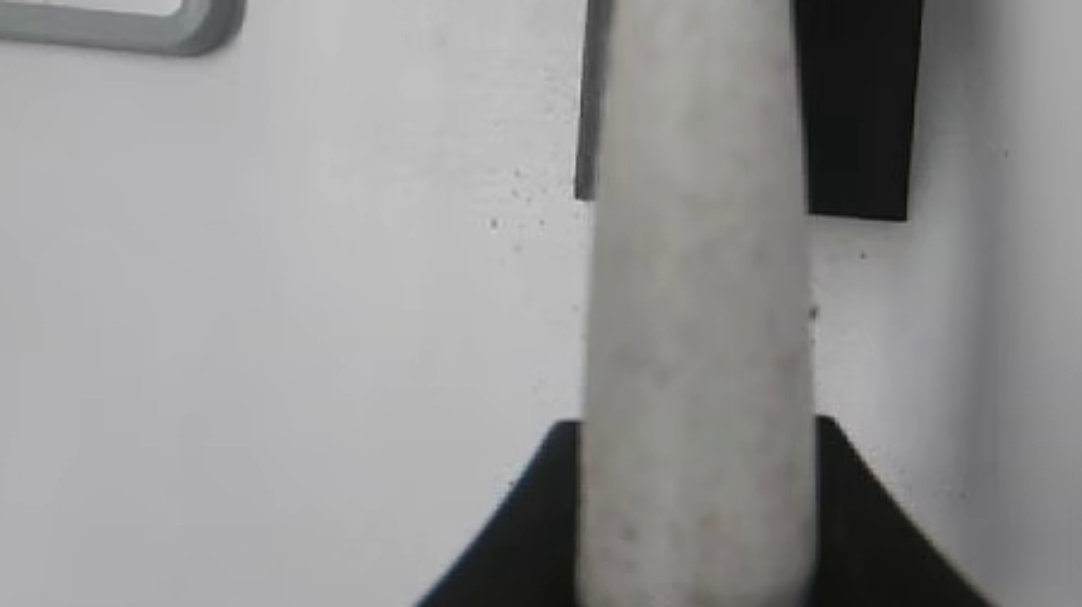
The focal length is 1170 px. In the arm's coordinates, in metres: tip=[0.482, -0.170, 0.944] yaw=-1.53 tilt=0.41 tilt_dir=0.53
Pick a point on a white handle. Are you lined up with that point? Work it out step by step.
White handle: at (694, 313)
Going straight down, the gripper lands at: (698, 511)
Error right in the image ≈ 0.007 m
Error up in the image ≈ 0.025 m
Image right, in the arm's axes = (cos(yaw), sin(yaw)) = (cos(-1.53), sin(-1.53)) = (0.041, -0.999)
Image up, in the arm's axes = (-sin(yaw), cos(yaw)) = (0.999, 0.041)
Move = error right × image right + error up × image up = 0.007 × (0.041, -0.999) + 0.025 × (0.999, 0.041) = (0.025, -0.006) m
Goal = tip + move = (0.482, -0.170) + (0.025, -0.006) = (0.507, -0.176) m
Length of the move = √(0.025² + (-0.006)²) = 0.026 m
Lined up (within 0.02 m)? 0.026 ≥ 0.02, so no
